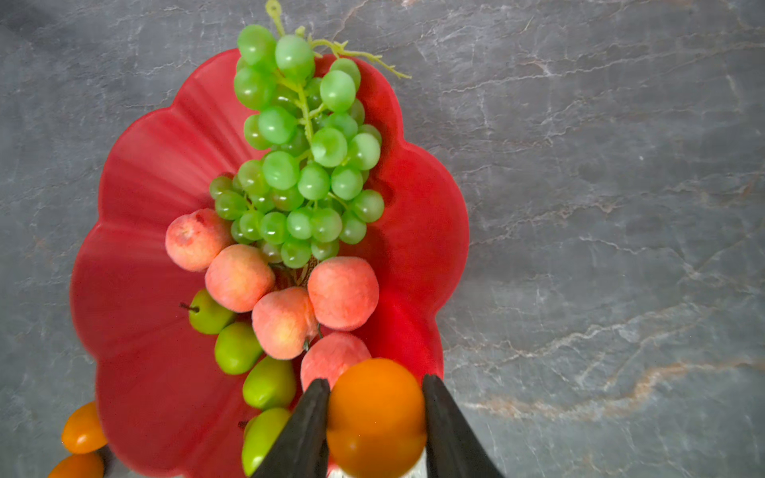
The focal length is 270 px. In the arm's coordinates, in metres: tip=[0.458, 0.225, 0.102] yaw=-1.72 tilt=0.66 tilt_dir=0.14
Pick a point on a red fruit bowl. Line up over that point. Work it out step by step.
Red fruit bowl: pixel (173, 409)
Spot straight below the gripper: (376, 391)
Gap right in the picture: about -0.142 m
Gap up in the picture: about -0.039 m
Picture right, in the arm's axes = (cos(yaw), sin(yaw)) = (cos(-1.72), sin(-1.72)) = (-0.149, -0.989)
Picture up, in the arm's axes = (-sin(yaw), cos(yaw)) = (0.989, -0.149)
Move = gap right * picture right + gap up * picture up = -0.142 * (-0.149, -0.989) + (-0.039) * (0.989, -0.149) = (-0.017, 0.146) m
Goal = tip + move = (0.458, 0.225) + (-0.017, 0.146) = (0.441, 0.371) m
Length of the move = sqrt((-0.017)^2 + 0.146^2) = 0.147 m
Lined up already (within 0.02 m)? 0.147 >= 0.02, so no
